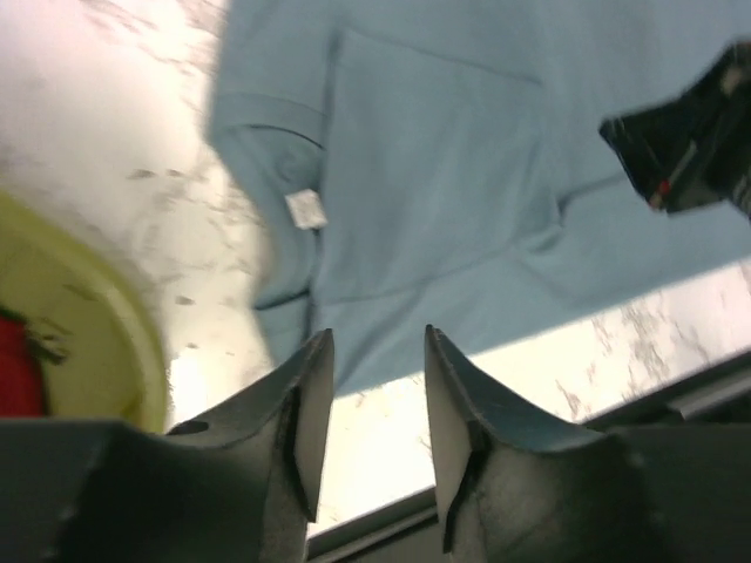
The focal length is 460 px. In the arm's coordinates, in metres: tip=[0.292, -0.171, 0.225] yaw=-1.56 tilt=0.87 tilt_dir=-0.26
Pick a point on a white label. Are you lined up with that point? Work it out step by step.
White label: pixel (306, 208)
Spot straight below the gripper: (296, 294)
Gap right in the picture ~ 0.006 m
Gap up in the picture ~ 0.063 m
Picture right, in the arm's axes = (cos(yaw), sin(yaw)) = (cos(-1.56), sin(-1.56)) = (0.011, -1.000)
Picture up, in the arm's axes = (-sin(yaw), cos(yaw)) = (1.000, 0.011)
Move = gap right * picture right + gap up * picture up = 0.006 * (0.011, -1.000) + 0.063 * (1.000, 0.011) = (0.063, -0.005) m
Target = tip + move = (0.292, -0.171) + (0.063, -0.005) = (0.355, -0.176) m
Distance to move = sqrt(0.063**2 + (-0.005)**2) = 0.063 m
Lined up (within 0.02 m)? 0.063 >= 0.02, so no
